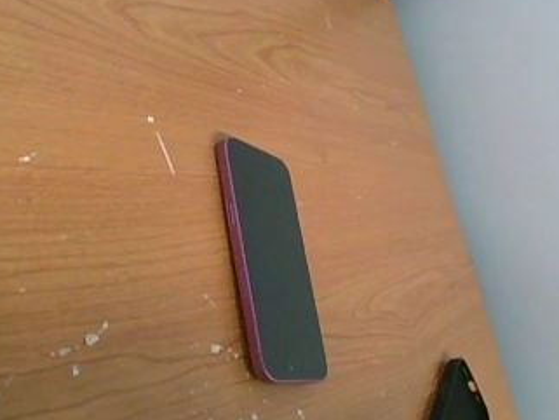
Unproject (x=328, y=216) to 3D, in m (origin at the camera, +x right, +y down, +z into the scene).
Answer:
(0.035, 0.006, 0.501)

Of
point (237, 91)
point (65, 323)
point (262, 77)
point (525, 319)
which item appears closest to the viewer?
point (65, 323)

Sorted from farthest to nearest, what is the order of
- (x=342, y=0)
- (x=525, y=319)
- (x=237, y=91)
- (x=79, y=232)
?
(x=525, y=319) > (x=342, y=0) > (x=237, y=91) > (x=79, y=232)

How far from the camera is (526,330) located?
771 mm

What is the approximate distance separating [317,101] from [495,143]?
0.330 metres

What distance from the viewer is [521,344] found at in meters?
0.773

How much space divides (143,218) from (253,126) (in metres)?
0.142

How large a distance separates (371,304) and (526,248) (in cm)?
33.3

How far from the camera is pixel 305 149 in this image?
50.5 centimetres

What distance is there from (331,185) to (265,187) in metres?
0.110

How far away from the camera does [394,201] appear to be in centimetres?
62.7

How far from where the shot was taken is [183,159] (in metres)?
0.374

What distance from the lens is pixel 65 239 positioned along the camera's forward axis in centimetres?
28.5

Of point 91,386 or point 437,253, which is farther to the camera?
point 437,253

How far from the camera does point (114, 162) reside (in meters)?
0.326

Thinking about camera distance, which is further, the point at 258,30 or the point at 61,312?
the point at 258,30

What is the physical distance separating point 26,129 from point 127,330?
96 millimetres

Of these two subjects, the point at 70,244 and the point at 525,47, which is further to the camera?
the point at 525,47

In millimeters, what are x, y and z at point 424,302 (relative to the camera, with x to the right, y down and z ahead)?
(129, 83, 609)

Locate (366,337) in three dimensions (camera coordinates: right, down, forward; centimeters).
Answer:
(6.3, 9.3, 49.3)

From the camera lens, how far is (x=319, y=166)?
51.7 centimetres

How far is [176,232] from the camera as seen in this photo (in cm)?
34.9
